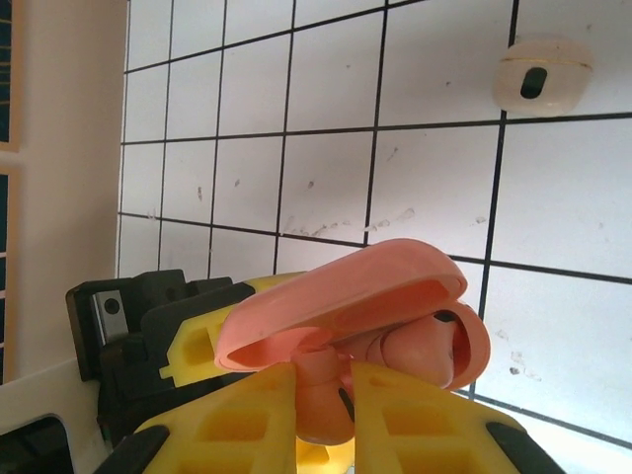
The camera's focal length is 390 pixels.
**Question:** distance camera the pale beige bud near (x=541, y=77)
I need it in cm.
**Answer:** about 23.8 cm

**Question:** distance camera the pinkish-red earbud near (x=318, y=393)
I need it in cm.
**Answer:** about 8.7 cm

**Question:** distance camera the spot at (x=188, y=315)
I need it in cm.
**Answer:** about 12.1 cm

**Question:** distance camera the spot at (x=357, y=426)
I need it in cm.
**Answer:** about 6.4 cm

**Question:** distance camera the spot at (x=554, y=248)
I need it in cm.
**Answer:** about 25.7 cm

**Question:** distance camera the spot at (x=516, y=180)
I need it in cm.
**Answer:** about 26.9 cm

